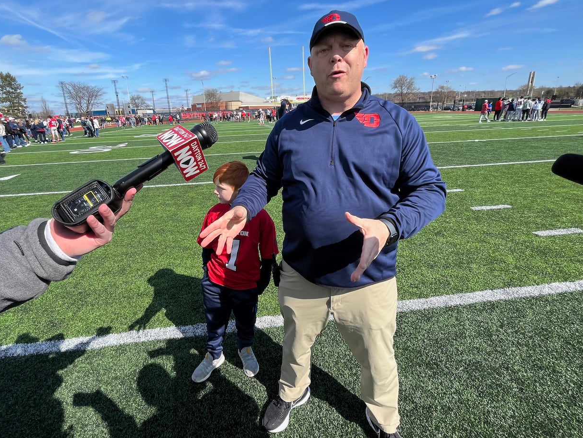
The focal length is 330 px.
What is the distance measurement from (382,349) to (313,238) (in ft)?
2.49

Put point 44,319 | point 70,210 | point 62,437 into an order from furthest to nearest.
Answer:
point 44,319 > point 62,437 > point 70,210

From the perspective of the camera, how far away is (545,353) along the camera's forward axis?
8.34ft

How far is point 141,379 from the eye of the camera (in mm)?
2512

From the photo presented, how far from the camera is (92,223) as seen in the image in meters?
1.33

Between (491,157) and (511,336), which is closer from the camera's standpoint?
(511,336)

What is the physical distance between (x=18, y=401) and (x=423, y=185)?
3.02 metres

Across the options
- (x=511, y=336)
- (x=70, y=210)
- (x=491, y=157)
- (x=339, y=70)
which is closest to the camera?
(x=70, y=210)

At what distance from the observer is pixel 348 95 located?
1.79m

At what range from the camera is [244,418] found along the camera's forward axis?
87.9 inches

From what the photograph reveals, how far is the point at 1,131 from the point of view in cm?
1602

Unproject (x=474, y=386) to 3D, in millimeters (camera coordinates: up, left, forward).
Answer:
(-1173, -1284, 2317)

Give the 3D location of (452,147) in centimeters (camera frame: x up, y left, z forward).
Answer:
(271, -606, 1230)

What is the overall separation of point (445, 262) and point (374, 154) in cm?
274

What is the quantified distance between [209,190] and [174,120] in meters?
41.6

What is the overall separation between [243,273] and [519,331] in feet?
7.71

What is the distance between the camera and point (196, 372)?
2483mm

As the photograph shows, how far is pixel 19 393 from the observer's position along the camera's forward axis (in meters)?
2.42

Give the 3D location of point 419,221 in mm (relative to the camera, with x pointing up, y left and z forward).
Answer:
(-9, -608, 1562)

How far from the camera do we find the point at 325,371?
8.30 feet

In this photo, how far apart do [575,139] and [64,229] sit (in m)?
17.5

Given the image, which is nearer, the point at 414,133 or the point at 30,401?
the point at 414,133

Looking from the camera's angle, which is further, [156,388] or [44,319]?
[44,319]
